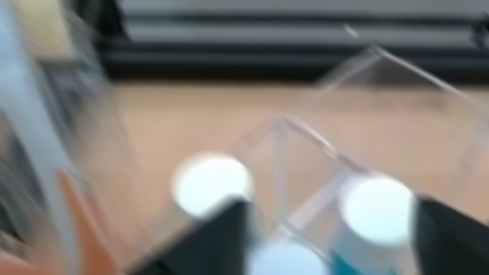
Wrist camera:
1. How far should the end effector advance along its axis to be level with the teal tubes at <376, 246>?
I'd say 14 mm.
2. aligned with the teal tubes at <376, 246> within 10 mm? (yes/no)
no
